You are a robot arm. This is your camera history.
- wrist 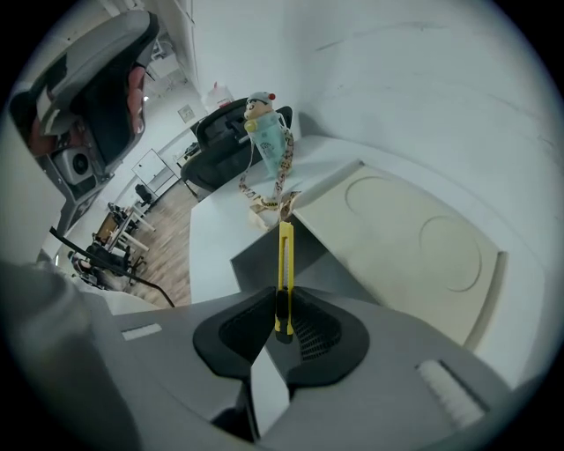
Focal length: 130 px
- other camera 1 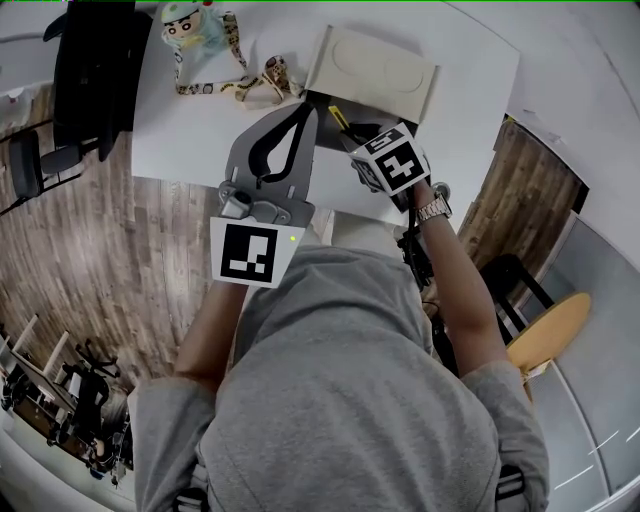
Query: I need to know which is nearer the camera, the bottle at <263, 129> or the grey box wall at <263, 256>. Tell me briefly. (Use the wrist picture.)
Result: I'd say the grey box wall.
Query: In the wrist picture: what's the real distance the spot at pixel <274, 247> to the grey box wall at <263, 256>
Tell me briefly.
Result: 2.3 cm or so.
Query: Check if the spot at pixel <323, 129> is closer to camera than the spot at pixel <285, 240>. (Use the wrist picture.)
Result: No
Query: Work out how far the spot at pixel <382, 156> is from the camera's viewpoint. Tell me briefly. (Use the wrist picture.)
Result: Looks like 27.5 cm.
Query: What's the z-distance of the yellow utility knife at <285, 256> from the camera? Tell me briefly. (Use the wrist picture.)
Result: It's 11.1 cm away.
